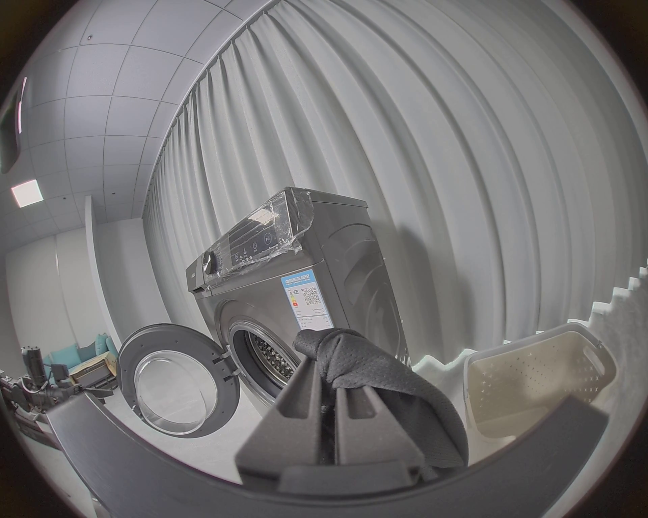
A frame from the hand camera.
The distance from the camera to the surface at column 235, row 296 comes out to 382 mm.
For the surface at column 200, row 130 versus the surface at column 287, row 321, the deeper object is the surface at column 200, row 130.
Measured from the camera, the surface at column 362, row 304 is 345 mm away.
